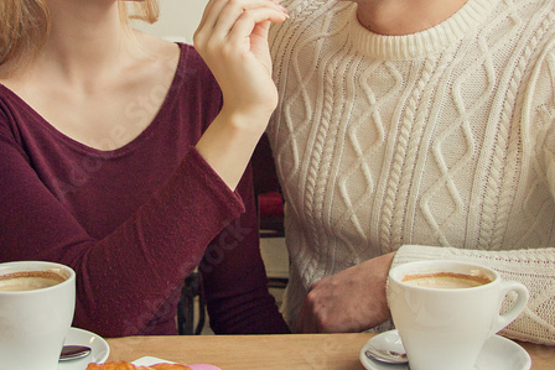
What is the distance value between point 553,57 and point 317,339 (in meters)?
0.53

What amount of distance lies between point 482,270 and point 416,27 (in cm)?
55

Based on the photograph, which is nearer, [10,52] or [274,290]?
[10,52]

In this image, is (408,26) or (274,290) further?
(274,290)

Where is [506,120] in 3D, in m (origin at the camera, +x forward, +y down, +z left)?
(1.25, -0.09, -0.32)

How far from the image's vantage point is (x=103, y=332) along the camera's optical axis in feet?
3.69

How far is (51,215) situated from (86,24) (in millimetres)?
501

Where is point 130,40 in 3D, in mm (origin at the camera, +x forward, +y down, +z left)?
(1671, -283, 286)

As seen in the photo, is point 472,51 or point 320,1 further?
point 320,1

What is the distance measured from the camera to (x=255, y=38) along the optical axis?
1.20m

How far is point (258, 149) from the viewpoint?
1.84 metres

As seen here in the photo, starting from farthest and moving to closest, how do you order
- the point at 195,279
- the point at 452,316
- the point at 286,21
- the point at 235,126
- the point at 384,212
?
1. the point at 195,279
2. the point at 286,21
3. the point at 384,212
4. the point at 235,126
5. the point at 452,316

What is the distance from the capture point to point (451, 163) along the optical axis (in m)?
1.28

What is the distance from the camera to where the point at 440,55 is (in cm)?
131

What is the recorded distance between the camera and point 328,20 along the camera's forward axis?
151cm

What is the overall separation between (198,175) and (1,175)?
342 millimetres

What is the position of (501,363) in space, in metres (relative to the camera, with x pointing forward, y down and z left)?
(0.92, 0.18, -0.23)

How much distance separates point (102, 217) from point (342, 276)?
47 centimetres

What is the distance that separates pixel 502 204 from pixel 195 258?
1.53 ft

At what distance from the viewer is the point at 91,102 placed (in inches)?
60.9

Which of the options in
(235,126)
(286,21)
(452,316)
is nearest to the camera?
(452,316)

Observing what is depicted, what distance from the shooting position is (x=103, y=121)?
152 centimetres

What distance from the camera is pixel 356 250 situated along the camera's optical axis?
4.57 ft
